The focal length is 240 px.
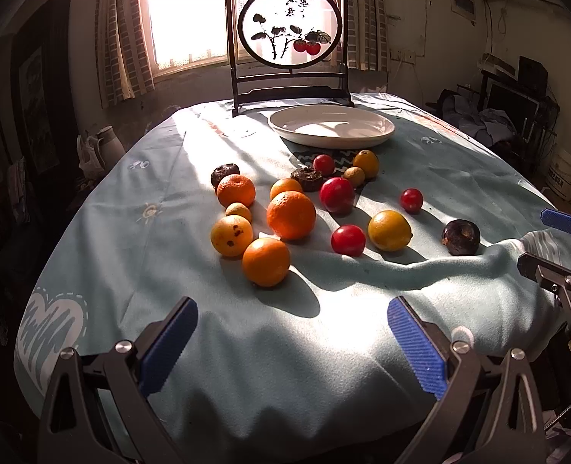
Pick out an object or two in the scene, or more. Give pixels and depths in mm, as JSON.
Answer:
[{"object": "framed round painted screen", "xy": [290, 45], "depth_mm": 531}, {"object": "white jug", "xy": [110, 145], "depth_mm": 781}, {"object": "empty white plate", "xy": [331, 125], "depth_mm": 473}]

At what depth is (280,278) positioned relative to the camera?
0.181 metres

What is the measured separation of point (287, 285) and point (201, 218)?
13.8 centimetres

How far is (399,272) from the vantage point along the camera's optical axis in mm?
177

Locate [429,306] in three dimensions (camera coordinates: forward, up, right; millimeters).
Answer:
(145, -56, 108)

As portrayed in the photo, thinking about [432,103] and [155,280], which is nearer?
[155,280]

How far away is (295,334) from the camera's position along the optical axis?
141 mm

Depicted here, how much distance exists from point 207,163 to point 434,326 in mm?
381

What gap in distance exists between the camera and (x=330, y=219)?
0.250 meters

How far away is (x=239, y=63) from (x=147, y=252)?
3.975ft

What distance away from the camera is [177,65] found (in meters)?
0.943

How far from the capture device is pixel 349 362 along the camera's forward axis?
120mm

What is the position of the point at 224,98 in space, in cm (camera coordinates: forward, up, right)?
(111.0, 73.0, -33.8)

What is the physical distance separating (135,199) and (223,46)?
113.6 centimetres

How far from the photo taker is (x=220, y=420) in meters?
0.101

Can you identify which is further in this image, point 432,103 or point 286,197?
point 432,103

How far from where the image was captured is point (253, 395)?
0.372ft
